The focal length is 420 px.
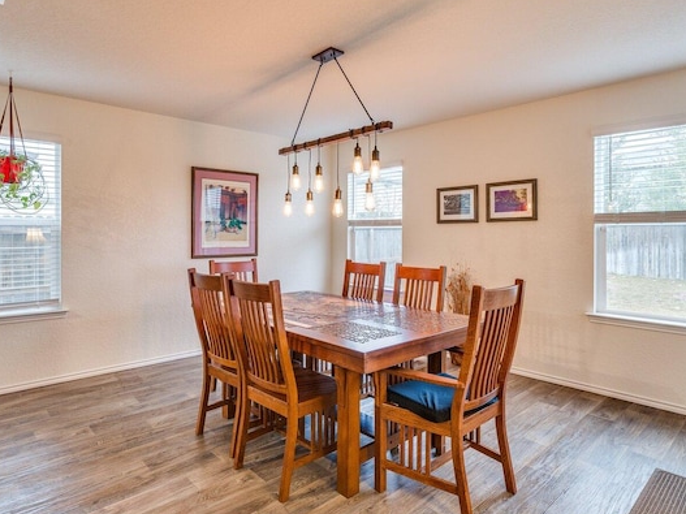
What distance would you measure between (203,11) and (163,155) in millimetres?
2285

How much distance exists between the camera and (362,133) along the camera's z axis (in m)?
2.46

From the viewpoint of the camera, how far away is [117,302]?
3.95 metres

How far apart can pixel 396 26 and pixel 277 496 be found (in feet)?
8.35

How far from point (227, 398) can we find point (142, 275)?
179 cm

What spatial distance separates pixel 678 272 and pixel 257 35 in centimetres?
331

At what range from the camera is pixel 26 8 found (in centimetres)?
211

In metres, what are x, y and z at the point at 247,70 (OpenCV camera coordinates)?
(-0.68, -1.33, 2.96)

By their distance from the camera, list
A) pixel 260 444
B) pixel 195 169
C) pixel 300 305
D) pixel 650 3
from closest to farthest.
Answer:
pixel 650 3, pixel 260 444, pixel 300 305, pixel 195 169

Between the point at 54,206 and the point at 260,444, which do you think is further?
the point at 54,206

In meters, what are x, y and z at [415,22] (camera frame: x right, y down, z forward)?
(0.40, -1.29, 2.28)

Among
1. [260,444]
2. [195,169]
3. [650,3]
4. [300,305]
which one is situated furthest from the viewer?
[195,169]

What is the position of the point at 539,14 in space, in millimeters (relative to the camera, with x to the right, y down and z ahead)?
(1040, -1284, 2200)

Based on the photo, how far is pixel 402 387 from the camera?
221cm

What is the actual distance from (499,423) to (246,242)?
133 inches

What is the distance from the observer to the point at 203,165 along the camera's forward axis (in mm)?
4417

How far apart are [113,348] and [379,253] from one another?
9.76 feet

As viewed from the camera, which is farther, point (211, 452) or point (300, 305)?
point (300, 305)

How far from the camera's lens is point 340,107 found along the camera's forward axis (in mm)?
3854

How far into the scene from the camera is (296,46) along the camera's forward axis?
2554 mm

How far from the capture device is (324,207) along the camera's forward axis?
5.56 metres

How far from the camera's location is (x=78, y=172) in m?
3.65
